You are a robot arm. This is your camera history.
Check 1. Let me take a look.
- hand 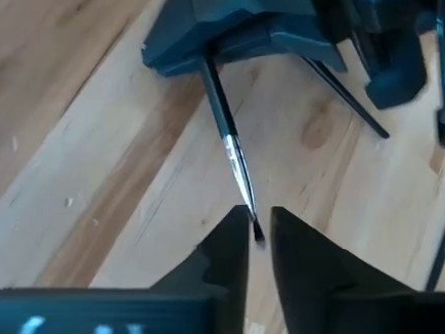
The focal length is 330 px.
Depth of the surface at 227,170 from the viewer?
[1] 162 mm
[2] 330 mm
1

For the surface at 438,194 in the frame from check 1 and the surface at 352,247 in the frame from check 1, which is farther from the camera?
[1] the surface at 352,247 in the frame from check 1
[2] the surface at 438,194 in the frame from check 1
2

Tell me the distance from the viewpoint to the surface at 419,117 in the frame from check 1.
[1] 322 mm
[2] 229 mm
2

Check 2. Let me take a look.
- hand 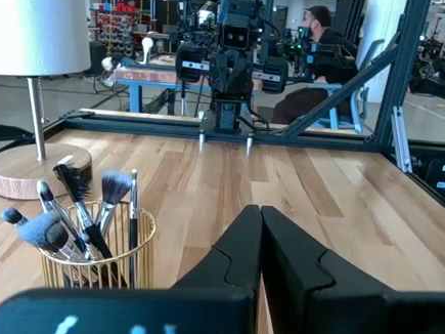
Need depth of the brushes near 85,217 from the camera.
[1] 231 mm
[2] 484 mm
1

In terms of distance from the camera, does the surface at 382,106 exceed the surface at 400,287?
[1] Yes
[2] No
1

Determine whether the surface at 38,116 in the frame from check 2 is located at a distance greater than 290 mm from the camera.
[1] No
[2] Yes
2

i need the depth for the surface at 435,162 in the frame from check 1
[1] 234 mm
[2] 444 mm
1

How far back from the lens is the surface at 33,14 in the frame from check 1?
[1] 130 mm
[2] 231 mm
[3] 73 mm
1

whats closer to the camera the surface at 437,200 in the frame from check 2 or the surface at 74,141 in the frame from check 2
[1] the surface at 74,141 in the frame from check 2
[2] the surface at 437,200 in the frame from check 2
2

